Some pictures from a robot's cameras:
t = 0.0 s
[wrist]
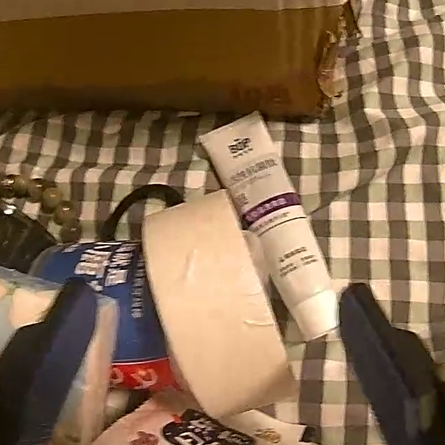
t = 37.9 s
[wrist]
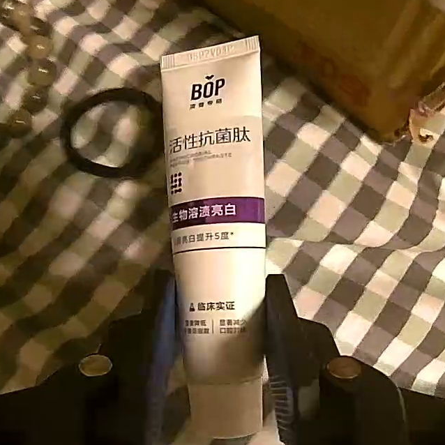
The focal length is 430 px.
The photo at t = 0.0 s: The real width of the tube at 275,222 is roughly 0.9 in.
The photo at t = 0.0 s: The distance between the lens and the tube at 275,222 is 7.3 in.
